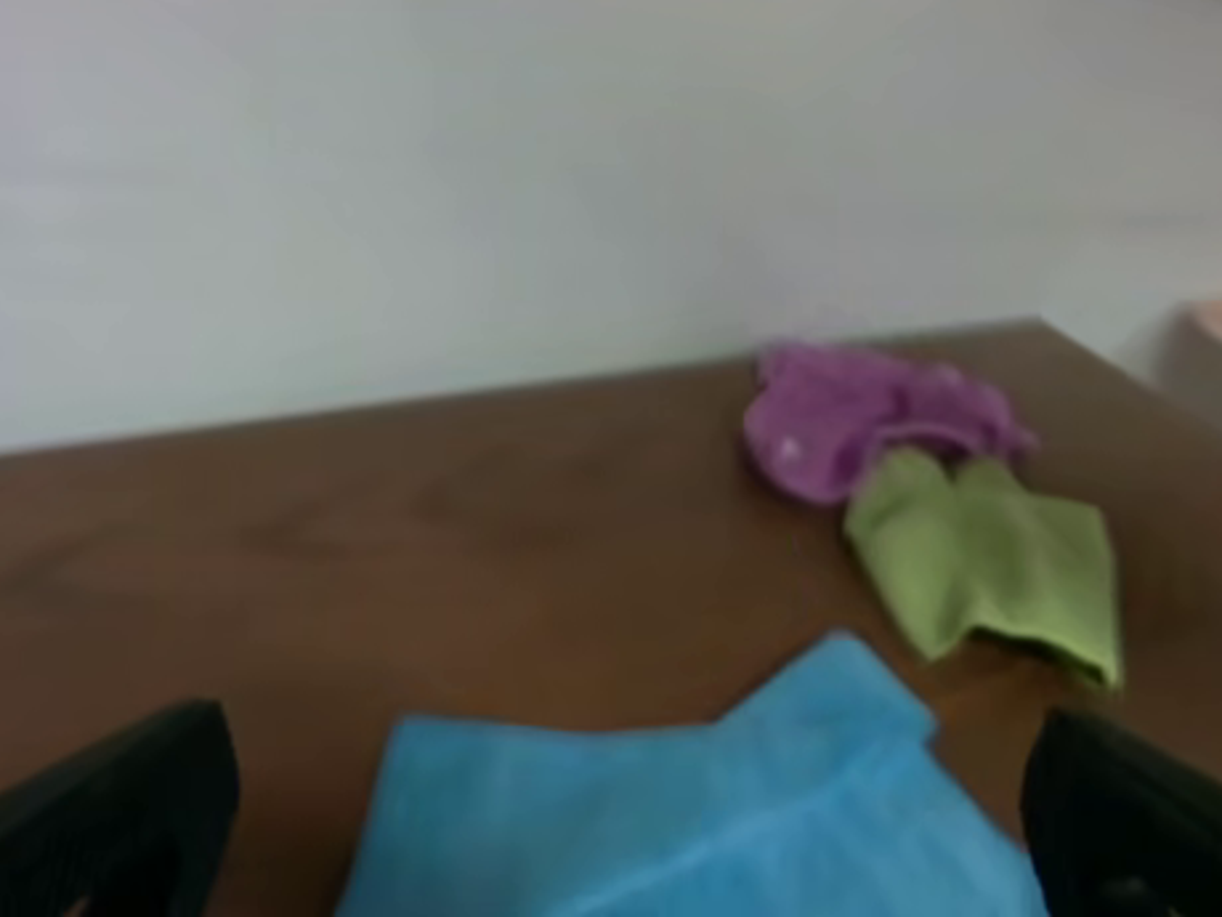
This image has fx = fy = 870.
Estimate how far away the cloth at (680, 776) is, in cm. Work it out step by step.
Actual span ≈ 27.4 cm
Endpoints: (381, 776), (944, 776)
Span in the image = 944 - 381 = 563 px
Depth = focal length * actual span / span in the image = 870 * 27.4 / 563 = 42.3 cm
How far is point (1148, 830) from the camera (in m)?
0.073
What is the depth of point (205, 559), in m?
0.441
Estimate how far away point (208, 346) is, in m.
0.516
